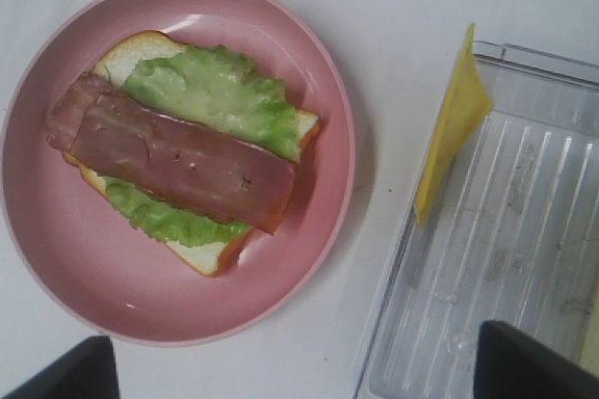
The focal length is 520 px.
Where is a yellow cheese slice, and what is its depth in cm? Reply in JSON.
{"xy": [467, 103], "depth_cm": 26.4}
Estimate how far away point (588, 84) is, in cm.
28.8
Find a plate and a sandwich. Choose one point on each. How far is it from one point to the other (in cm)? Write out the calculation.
Plate: pixel (113, 277), depth ≈ 31.1 cm
Sandwich: pixel (189, 139), depth ≈ 28.5 cm
Difference across the image ≈ 9.3 cm
Depth difference = 31.1 - 28.5 = 2.6 cm
Straight-line distance = √(difference across the image² + depth difference²) = √(9.3² + 2.6²) = 9.7 cm
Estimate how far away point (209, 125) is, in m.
0.291
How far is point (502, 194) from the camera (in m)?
0.290
